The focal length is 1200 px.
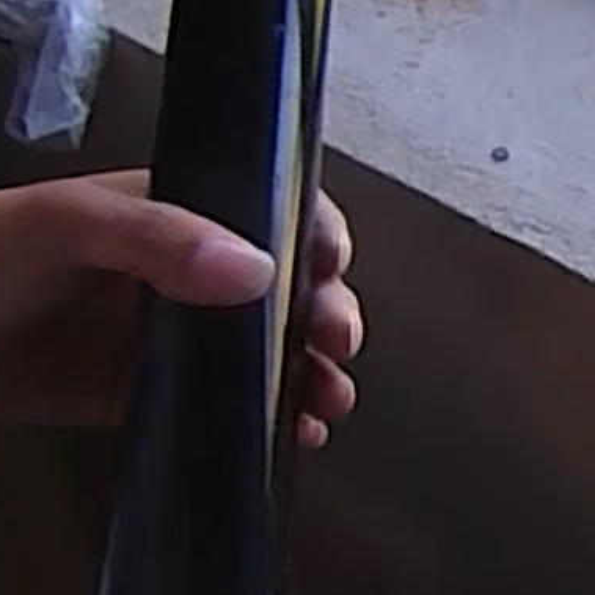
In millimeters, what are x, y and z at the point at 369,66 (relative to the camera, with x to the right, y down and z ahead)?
(40, -127, 652)

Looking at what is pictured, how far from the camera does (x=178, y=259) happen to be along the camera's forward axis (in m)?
0.336

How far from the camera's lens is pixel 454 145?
61.6cm

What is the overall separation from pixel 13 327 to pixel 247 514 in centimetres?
9.3

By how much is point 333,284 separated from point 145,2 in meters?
0.369

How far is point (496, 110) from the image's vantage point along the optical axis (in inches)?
24.83

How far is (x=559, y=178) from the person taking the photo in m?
0.604

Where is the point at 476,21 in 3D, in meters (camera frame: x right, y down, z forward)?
(0.104, -0.160, 0.682)

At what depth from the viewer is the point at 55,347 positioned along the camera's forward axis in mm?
382

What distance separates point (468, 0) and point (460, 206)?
16.2 centimetres

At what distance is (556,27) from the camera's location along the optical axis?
67.6 centimetres

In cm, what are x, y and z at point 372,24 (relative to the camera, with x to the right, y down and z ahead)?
(4.3, -15.6, 67.5)

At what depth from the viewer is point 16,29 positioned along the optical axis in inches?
27.53

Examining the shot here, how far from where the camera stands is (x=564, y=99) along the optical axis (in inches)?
25.14

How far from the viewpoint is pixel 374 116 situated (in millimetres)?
629
